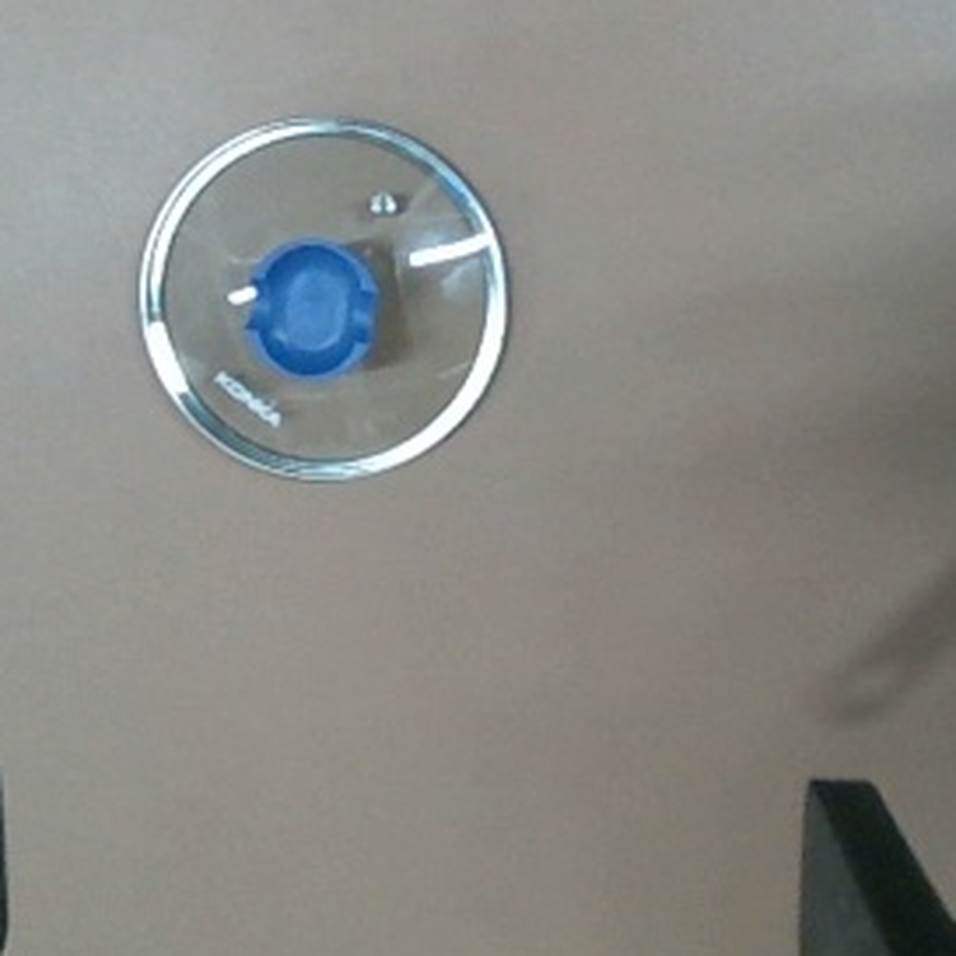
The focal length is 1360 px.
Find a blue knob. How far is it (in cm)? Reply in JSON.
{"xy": [313, 320], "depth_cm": 59.6}
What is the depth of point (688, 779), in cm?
67.7
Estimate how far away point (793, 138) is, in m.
0.644
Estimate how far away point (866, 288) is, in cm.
65.2
